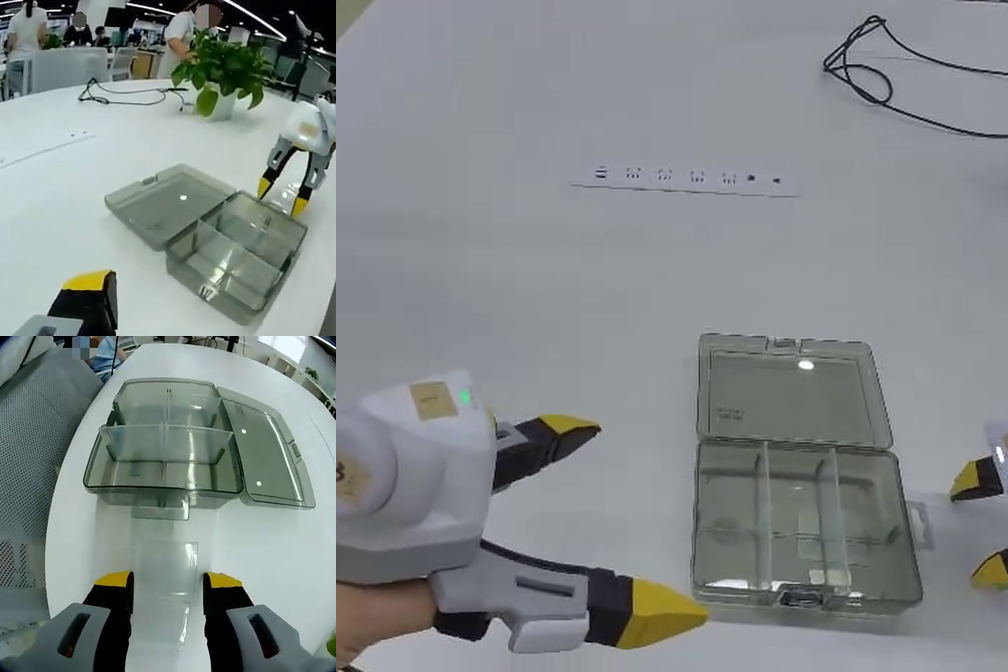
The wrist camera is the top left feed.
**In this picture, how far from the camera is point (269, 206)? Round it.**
11 in

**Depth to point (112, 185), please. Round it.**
14 in

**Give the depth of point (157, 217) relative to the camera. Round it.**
11 in

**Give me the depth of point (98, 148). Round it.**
19 in

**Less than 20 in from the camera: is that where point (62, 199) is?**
yes

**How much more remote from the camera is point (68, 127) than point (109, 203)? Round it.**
11 in

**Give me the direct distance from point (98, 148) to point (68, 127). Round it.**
6 in

